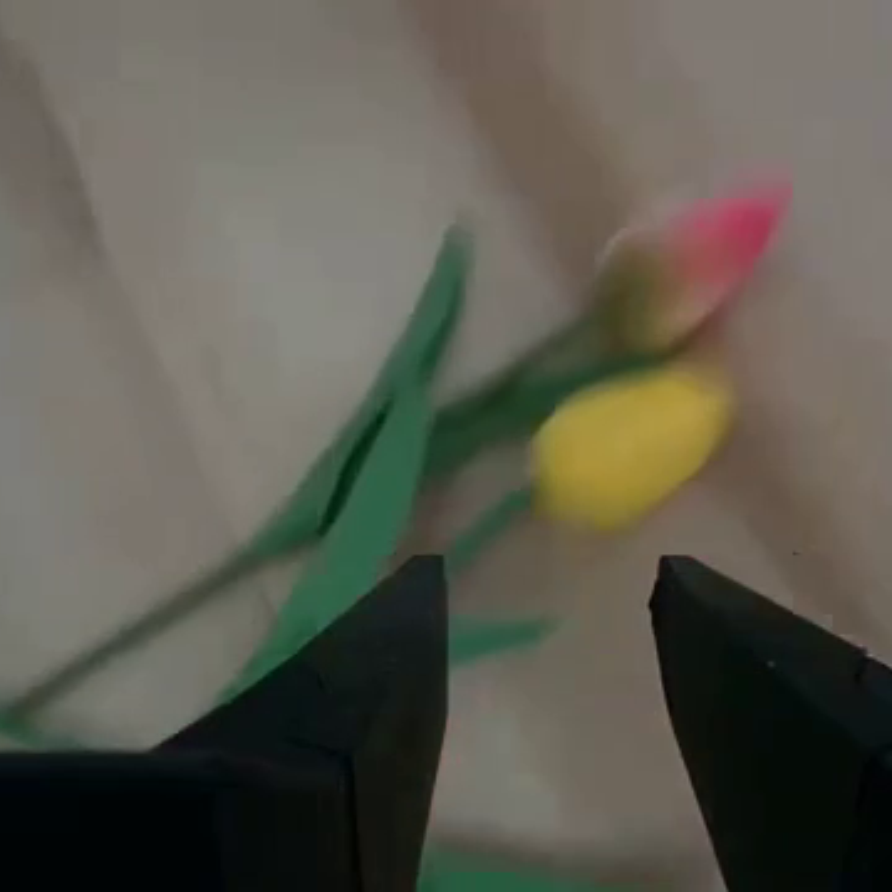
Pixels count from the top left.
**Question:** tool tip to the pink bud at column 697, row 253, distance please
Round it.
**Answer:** approx. 0.12 metres

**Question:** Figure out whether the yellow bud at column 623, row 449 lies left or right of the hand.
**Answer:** right

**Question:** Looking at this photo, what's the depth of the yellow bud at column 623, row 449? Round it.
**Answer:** approx. 0.19 metres

